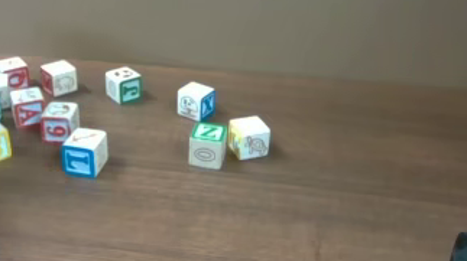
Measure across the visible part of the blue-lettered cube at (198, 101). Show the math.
Actual span: about 4.1 cm
Endpoints: (177, 101), (214, 101)
Apparent span = 214 - 177 = 37 px
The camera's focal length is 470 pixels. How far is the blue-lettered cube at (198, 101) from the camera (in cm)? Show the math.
Distance = focal length * actual span / apparent span = 470 * 4.1 / 37 = 52.1 cm
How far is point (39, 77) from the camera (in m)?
0.586
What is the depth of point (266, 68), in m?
0.641
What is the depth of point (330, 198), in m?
0.408
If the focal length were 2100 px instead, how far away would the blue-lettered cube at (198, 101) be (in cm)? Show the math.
Distance = focal length * actual span / apparent span = 2100 * 4.1 / 37 = 232.7 cm
